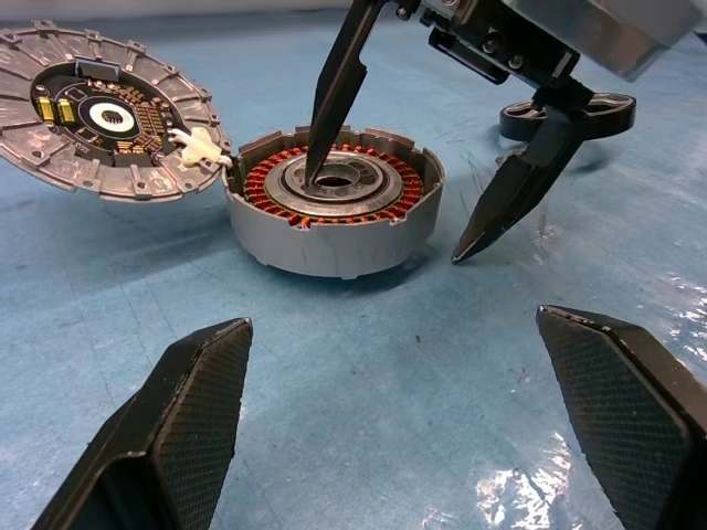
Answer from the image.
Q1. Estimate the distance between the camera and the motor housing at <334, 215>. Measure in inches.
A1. 6.6

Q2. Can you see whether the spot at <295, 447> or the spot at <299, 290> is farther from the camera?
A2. spot at <299, 290>

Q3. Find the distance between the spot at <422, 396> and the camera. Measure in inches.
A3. 5.7

